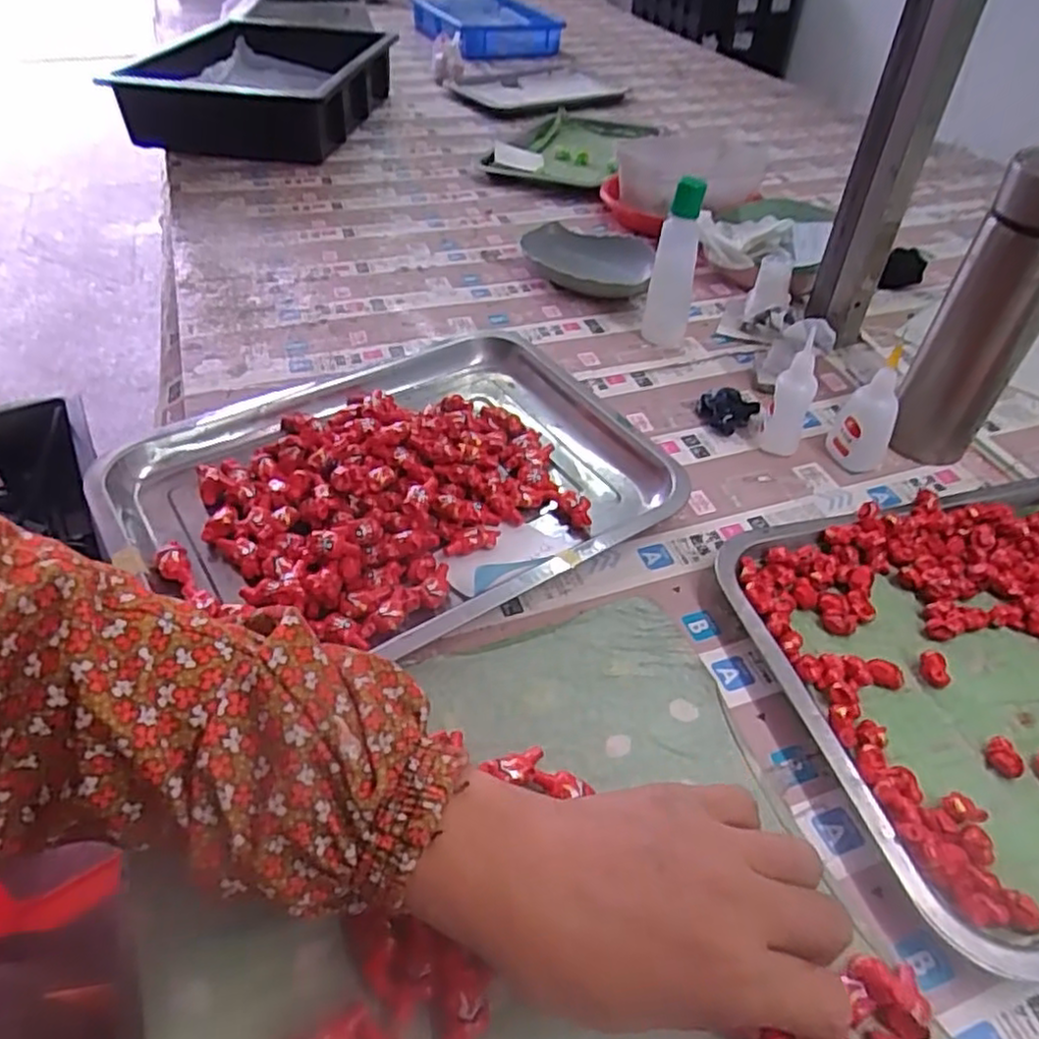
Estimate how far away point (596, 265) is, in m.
0.745
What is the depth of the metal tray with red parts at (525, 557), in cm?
49.9
